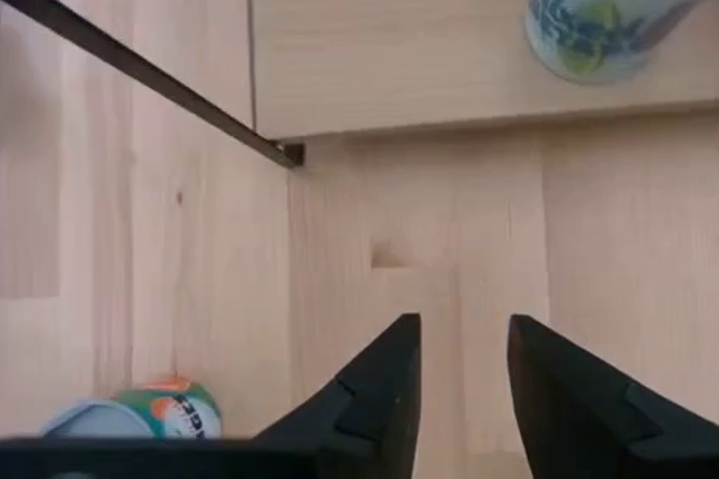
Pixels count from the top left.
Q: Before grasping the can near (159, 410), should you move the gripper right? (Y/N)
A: N
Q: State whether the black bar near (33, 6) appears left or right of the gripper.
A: For the black bar near (33, 6), it's left.
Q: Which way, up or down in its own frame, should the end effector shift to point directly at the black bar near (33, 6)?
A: It's up in the gripper's frame.
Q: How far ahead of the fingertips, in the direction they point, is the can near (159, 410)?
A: About 0.097 metres.
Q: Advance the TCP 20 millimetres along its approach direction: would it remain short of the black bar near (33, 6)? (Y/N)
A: Y
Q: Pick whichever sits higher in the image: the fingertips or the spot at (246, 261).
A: The spot at (246, 261) is higher in the image.
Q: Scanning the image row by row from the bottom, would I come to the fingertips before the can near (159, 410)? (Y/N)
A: N.
